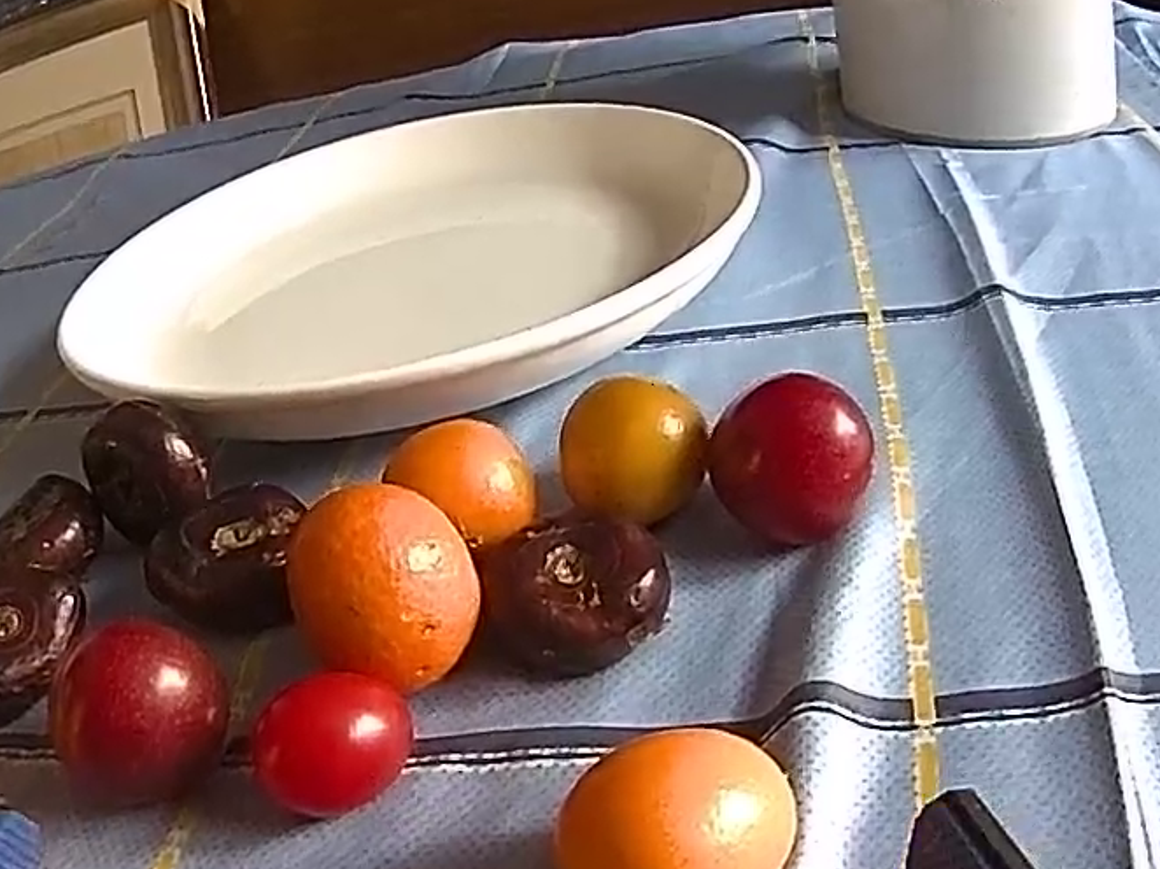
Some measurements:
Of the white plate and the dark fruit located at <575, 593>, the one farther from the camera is the white plate.
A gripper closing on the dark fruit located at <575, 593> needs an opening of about 4.2 cm.
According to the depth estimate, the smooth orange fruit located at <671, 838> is 15.9 cm from the camera.
